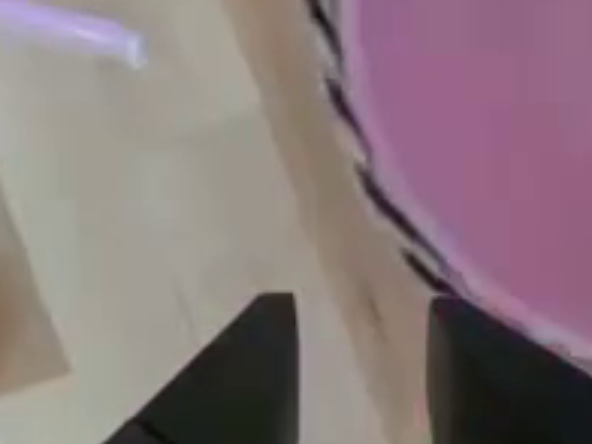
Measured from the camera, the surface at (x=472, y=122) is 0.23 m away.
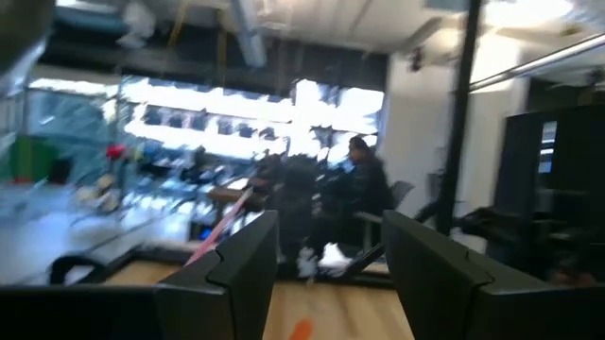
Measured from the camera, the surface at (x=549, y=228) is 0.73 m away.
